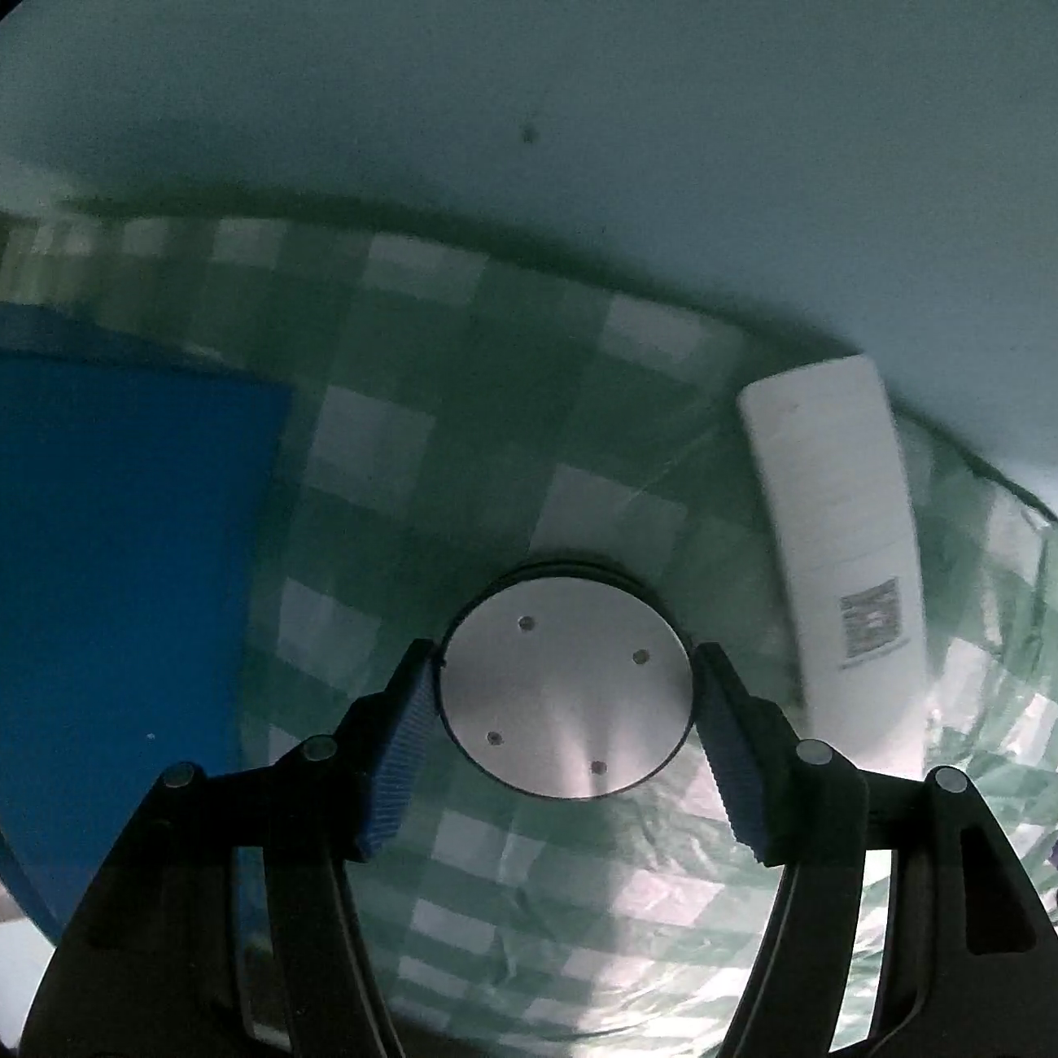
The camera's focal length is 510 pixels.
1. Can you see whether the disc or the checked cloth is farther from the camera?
the checked cloth
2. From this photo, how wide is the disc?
0.057 metres
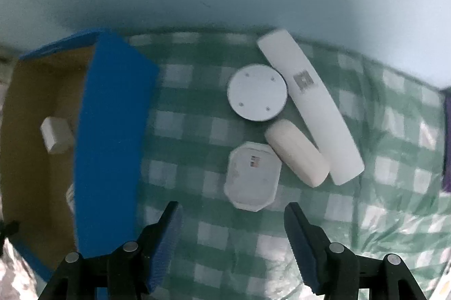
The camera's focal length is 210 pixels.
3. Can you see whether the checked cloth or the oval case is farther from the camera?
the checked cloth
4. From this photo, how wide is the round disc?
0.059 metres
